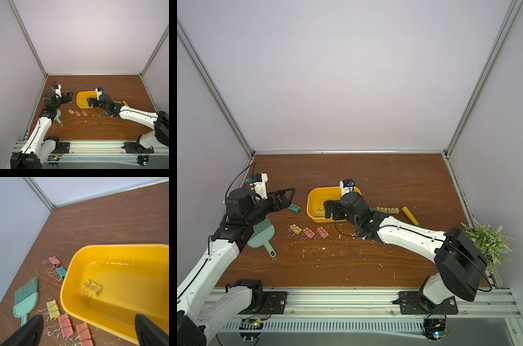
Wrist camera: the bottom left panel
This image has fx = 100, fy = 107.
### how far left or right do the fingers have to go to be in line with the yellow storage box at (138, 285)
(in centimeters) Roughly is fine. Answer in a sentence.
The left/right gap between the gripper fingers and the yellow storage box at (138, 285) measures 13 cm to the right.

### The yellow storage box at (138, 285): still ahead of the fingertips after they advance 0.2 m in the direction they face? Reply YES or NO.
NO

